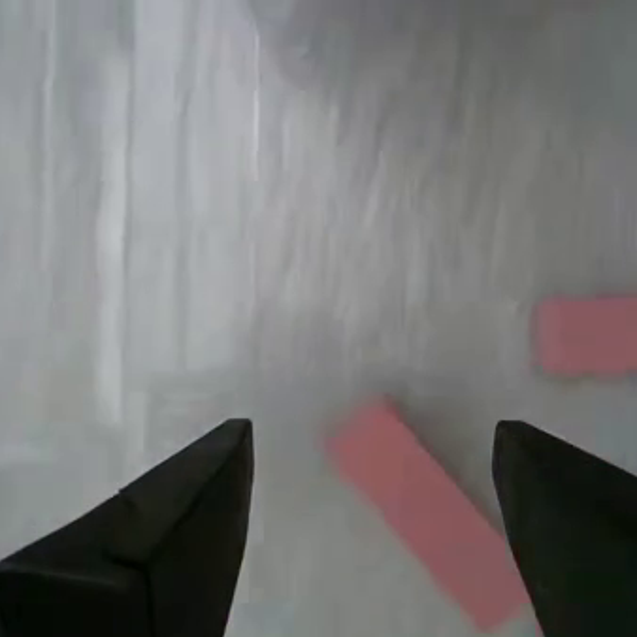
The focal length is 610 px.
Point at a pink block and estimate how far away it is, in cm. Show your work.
Position in the image: (392, 470)
Edge pixels: (349, 420), (514, 613)
Span in pixels = √((514 - 349)² + (613 - 420)²) = 254 px
True span ≈ 7.6 cm
Distance = focal length × true span / span in pixels = 610 × 7.6 / 254 = 18.3 cm
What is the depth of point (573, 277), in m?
0.20
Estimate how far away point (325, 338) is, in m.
0.20
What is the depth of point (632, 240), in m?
0.20
